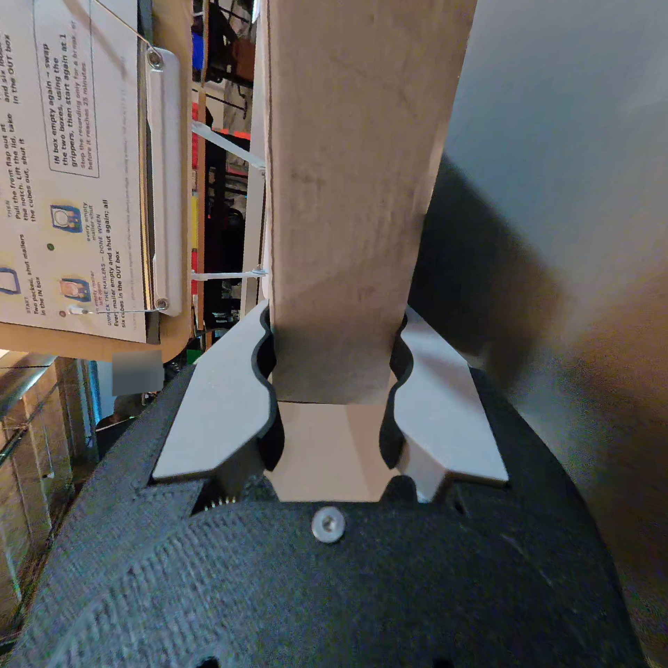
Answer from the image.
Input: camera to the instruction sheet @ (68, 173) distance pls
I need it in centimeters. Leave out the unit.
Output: 23.8
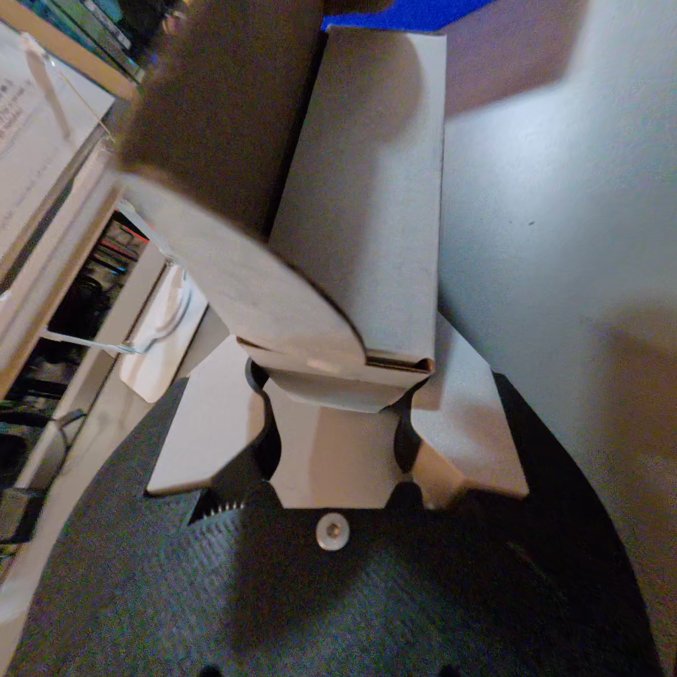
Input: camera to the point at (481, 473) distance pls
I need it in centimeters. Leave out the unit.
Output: 6.4
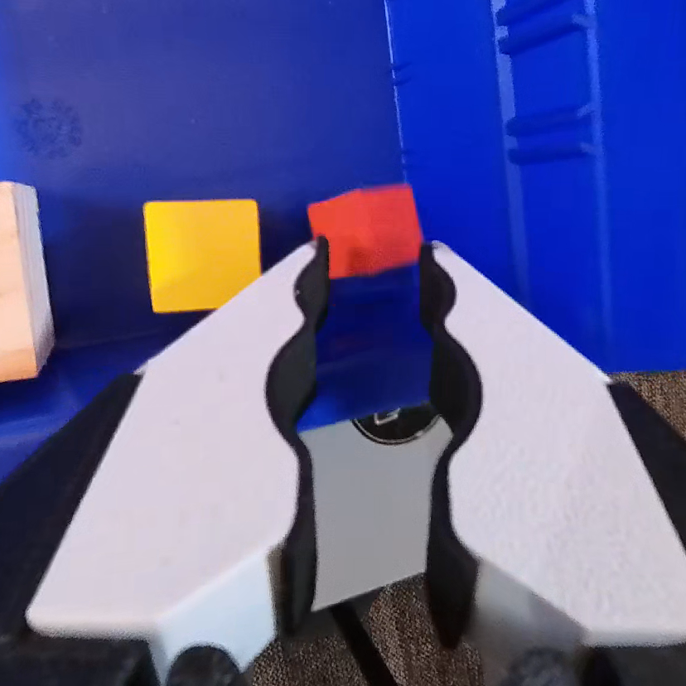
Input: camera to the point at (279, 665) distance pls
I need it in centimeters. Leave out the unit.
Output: 102.4
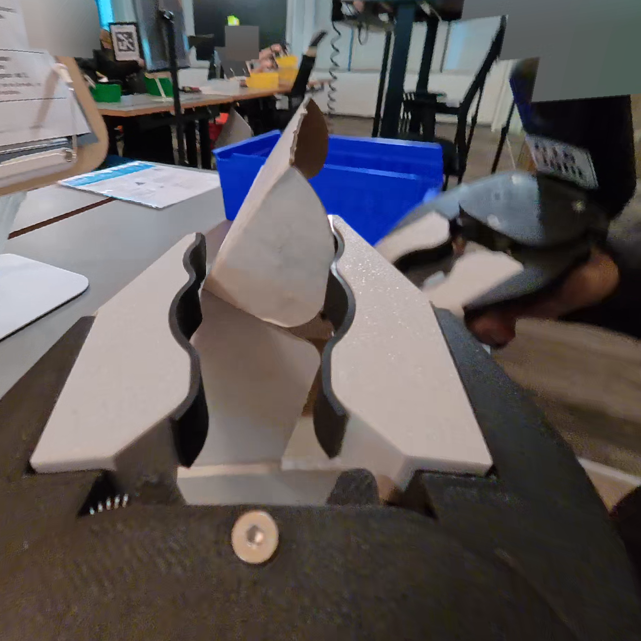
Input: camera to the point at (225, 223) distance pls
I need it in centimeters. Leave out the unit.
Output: 56.0
